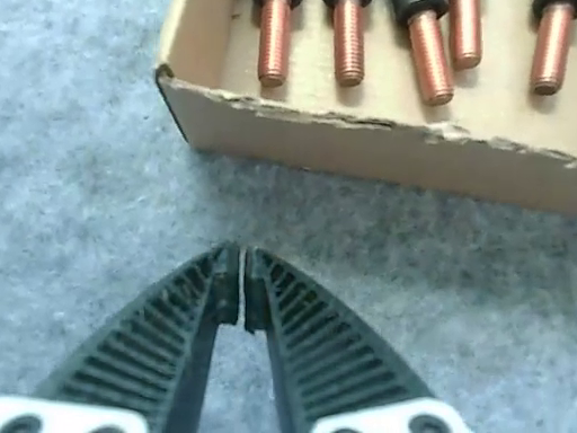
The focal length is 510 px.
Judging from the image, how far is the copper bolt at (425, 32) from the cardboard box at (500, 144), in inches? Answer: 2.6
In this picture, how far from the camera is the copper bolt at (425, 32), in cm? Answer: 16.6
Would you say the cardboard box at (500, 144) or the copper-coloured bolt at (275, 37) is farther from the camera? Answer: copper-coloured bolt
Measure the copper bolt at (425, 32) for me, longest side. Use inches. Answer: 1.2
